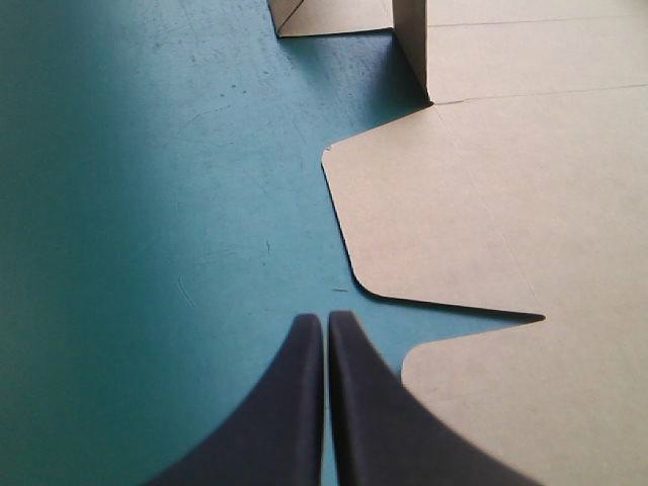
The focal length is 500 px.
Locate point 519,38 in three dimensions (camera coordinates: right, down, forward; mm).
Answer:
(176, -159, 446)

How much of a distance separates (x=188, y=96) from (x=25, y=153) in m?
0.11

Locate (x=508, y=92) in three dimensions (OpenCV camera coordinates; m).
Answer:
(0.150, -0.100, 0.401)

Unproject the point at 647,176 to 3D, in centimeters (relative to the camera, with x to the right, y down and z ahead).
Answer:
(23.0, -2.9, 35.6)

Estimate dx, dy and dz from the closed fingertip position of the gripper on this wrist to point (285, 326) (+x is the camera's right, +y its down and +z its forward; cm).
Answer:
(-2.1, 2.7, 15.1)

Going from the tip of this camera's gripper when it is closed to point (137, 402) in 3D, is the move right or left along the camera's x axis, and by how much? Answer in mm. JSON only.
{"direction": "left", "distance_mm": 90}

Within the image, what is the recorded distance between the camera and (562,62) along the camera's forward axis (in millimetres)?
430

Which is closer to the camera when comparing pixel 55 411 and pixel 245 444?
pixel 245 444

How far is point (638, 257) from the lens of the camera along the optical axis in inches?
12.37

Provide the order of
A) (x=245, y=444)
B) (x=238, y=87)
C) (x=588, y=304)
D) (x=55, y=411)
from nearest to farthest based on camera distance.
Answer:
(x=245, y=444) → (x=55, y=411) → (x=588, y=304) → (x=238, y=87)

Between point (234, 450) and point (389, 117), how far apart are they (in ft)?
1.09

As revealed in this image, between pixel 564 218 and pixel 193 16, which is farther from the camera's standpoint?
pixel 193 16

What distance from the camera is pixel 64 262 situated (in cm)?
28.5

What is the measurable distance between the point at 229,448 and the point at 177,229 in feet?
0.81

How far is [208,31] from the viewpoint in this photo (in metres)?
0.42

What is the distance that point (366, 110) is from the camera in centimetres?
37.7

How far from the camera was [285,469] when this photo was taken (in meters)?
0.06

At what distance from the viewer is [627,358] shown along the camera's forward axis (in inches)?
10.78

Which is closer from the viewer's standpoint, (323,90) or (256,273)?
(256,273)

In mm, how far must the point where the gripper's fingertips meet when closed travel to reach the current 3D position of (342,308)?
161

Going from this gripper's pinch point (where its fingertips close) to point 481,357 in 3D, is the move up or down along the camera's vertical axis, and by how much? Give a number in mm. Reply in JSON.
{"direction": "down", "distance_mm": 43}

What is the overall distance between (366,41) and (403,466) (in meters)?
0.41

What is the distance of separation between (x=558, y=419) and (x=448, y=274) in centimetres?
9.1

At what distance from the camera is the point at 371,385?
0.08 meters

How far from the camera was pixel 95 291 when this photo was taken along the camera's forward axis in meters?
0.28

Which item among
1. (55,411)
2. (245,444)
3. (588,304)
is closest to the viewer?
(245,444)

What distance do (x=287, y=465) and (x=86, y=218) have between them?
0.915ft
